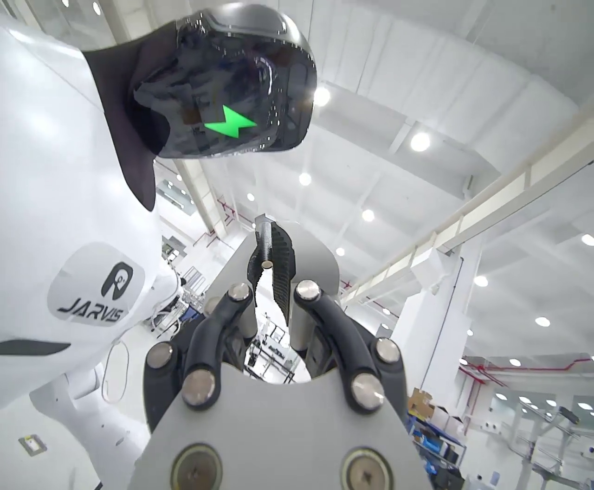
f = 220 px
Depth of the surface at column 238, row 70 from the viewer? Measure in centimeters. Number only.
23.8
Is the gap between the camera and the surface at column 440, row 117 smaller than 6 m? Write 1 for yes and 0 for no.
1
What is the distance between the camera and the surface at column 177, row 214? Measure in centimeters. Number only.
831.3
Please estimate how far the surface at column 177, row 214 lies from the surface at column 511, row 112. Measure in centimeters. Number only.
904.2
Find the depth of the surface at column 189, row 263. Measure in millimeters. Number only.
7910
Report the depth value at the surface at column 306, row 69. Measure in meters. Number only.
0.250
